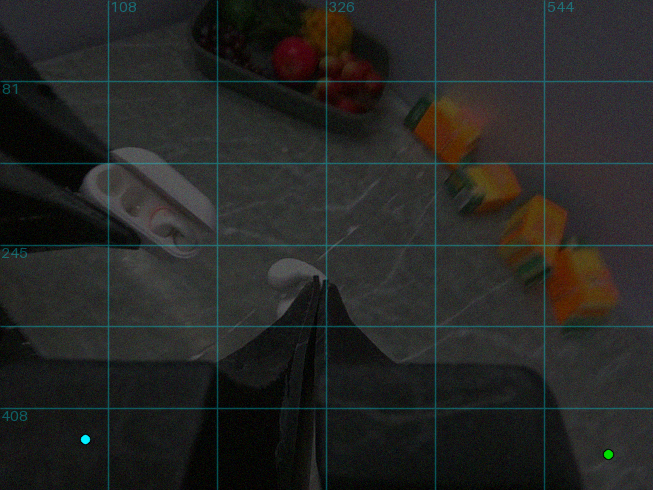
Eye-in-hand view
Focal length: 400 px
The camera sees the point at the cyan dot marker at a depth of 30 millimeters.
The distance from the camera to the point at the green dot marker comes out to 592 millimeters.
